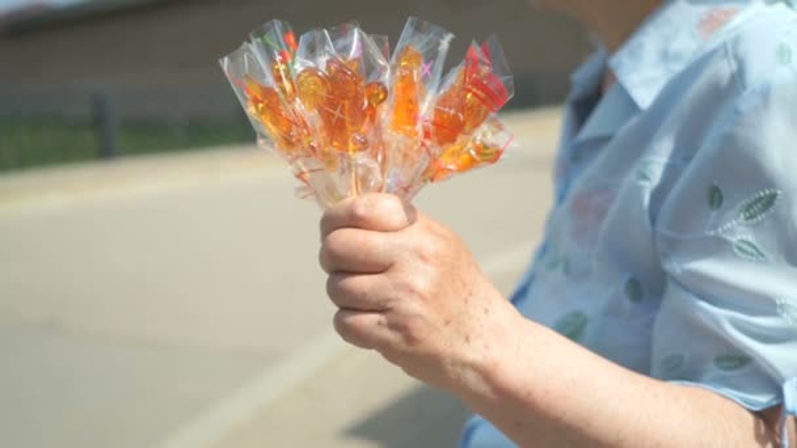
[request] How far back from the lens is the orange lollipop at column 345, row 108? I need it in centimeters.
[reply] approx. 77.5cm
